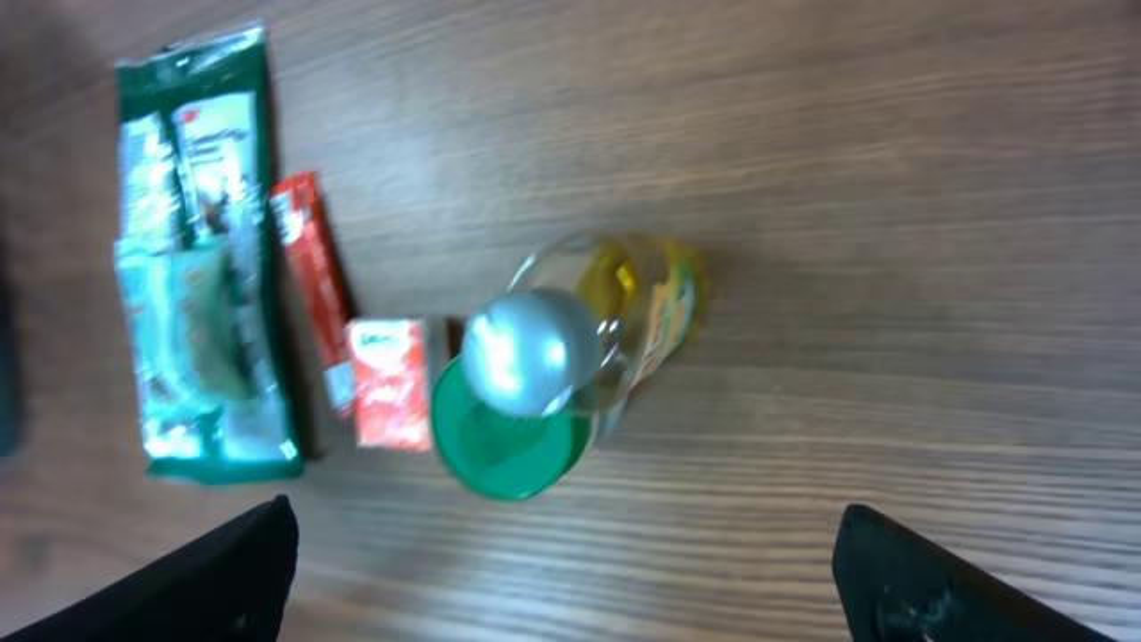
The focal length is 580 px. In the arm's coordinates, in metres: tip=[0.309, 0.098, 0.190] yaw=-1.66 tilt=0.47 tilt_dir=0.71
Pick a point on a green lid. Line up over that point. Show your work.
Green lid: pixel (508, 453)
Spot straight below the gripper: (706, 349)
Gap right in the picture ~ -0.068 m
Gap up in the picture ~ -0.035 m
Picture right, in the arm's axes = (cos(yaw), sin(yaw)) = (cos(-1.66), sin(-1.66)) = (-0.089, -0.996)
Picture up, in the arm's axes = (-sin(yaw), cos(yaw)) = (0.996, -0.089)
Move = gap right * picture right + gap up * picture up = -0.068 * (-0.089, -0.996) + (-0.035) * (0.996, -0.089) = (-0.029, 0.071) m
New position = tip + move = (0.309, 0.098) + (-0.029, 0.071) = (0.280, 0.169) m
Length of the move = sqrt((-0.029)**2 + 0.071**2) = 0.077 m
Already lined up (within 0.02 m)? 0.077 >= 0.02, so no
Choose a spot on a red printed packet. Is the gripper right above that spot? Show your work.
Red printed packet: pixel (295, 197)
Spot straight below the gripper: (706, 349)
Gap right in the picture ~ -0.252 m
Gap up in the picture ~ 0.081 m
Picture right, in the arm's axes = (cos(yaw), sin(yaw)) = (cos(-1.66), sin(-1.66)) = (-0.089, -0.996)
Picture up, in the arm's axes = (-sin(yaw), cos(yaw)) = (0.996, -0.089)
Move = gap right * picture right + gap up * picture up = -0.252 * (-0.089, -0.996) + 0.081 * (0.996, -0.089) = (0.103, 0.244) m
New position = tip + move = (0.309, 0.098) + (0.103, 0.244) = (0.412, 0.342) m
Length of the move = sqrt(0.103**2 + 0.244**2) = 0.265 m
Lined up (within 0.02 m)? 0.265 >= 0.02, so no
